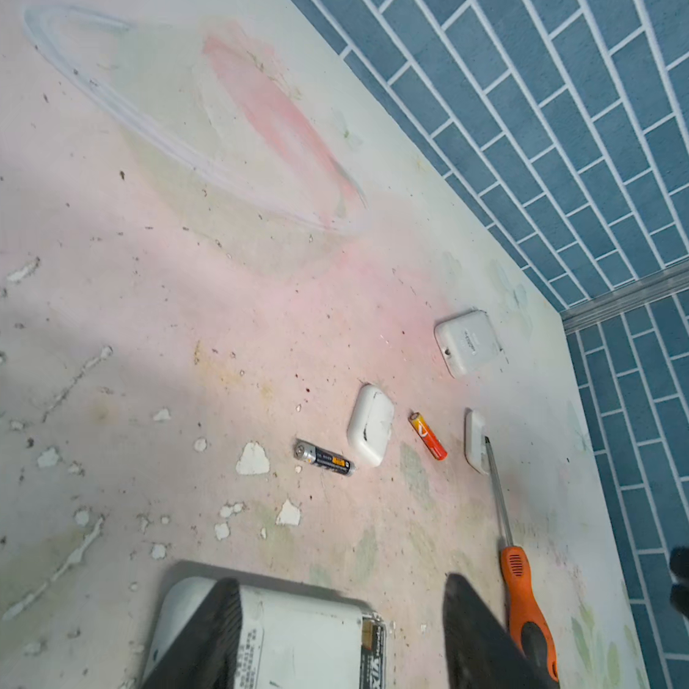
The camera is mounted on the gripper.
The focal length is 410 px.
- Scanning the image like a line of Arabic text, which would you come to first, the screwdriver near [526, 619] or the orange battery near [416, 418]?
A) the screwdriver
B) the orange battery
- A
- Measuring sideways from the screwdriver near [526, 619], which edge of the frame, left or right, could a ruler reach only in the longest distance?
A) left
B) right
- A
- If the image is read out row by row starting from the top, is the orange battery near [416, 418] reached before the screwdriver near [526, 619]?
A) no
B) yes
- B
